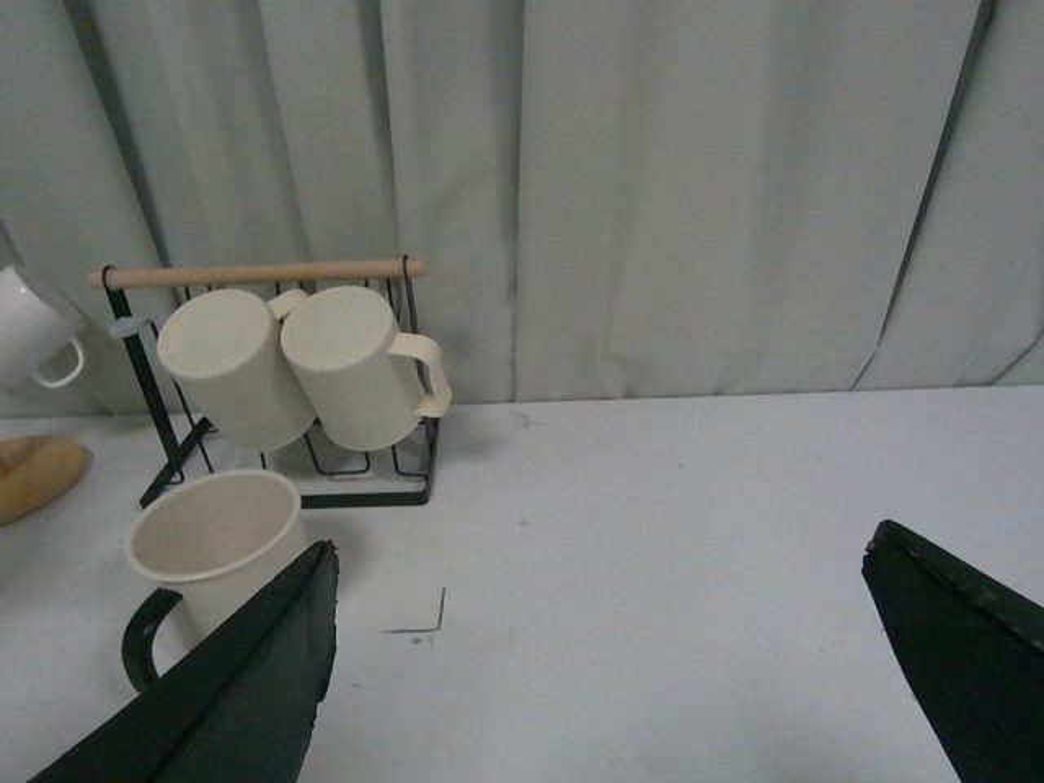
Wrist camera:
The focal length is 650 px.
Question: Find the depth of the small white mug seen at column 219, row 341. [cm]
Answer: 41.5

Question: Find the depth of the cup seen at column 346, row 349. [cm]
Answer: 41.1

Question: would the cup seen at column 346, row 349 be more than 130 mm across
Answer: No

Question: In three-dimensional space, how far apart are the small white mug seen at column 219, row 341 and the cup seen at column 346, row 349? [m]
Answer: 0.083

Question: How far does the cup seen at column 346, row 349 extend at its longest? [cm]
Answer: 11.7

